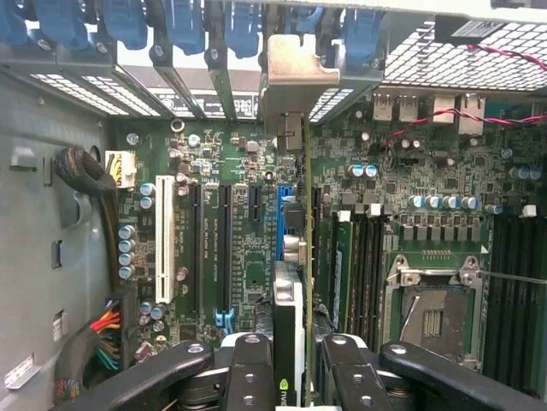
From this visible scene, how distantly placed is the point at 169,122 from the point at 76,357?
0.152m

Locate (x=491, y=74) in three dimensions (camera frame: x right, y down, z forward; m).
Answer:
(0.117, -0.072, 0.177)

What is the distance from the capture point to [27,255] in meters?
0.152

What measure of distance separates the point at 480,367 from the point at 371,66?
25.0cm

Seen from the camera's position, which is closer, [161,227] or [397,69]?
[397,69]

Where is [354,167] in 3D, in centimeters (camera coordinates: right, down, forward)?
(5.7, -2.9, 23.4)

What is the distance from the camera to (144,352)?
0.771 ft

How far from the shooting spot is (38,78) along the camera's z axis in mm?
139

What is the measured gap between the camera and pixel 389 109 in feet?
0.735

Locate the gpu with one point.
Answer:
[289,317]

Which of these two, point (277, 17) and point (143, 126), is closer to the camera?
point (277, 17)

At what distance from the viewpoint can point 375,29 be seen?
0.113 meters

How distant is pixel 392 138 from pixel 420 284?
110 mm

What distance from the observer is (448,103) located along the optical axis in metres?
0.213

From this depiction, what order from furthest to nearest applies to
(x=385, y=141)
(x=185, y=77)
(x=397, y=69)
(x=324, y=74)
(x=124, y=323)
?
(x=385, y=141), (x=124, y=323), (x=397, y=69), (x=185, y=77), (x=324, y=74)

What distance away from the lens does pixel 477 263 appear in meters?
0.252

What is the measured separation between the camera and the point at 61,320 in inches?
7.10

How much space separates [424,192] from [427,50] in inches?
4.72

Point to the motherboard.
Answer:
(238, 256)
